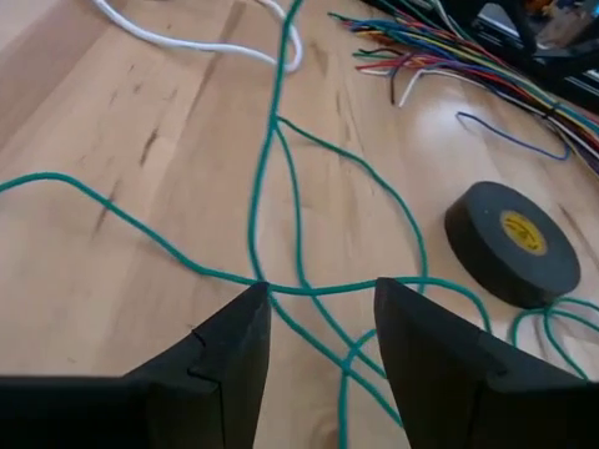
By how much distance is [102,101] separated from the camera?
18.8cm

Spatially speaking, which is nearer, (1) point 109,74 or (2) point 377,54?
(1) point 109,74

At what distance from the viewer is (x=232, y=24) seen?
283mm

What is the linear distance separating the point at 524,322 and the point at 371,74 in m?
0.21

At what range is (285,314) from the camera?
0.518 feet

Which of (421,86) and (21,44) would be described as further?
(421,86)

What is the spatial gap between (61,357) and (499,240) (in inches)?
8.02

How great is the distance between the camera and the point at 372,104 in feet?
0.95

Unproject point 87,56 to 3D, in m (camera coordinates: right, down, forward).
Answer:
(-0.108, -0.086, 0.203)

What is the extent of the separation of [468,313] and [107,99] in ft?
0.67

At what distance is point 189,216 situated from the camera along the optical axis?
16.9cm

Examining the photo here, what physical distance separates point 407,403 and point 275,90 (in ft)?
0.69

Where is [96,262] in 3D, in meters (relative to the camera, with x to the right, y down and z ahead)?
(-0.072, 0.013, 0.140)

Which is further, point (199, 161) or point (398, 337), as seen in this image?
point (199, 161)

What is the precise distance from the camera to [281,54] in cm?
28.2

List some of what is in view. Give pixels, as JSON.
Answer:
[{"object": "black tape ring", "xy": [512, 243]}, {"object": "white cord", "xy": [189, 44]}, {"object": "multicoloured wires", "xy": [537, 92]}, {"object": "teal-green cord", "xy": [253, 212]}]

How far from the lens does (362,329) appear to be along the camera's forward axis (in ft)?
0.56

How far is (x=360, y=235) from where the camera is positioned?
20.3 cm
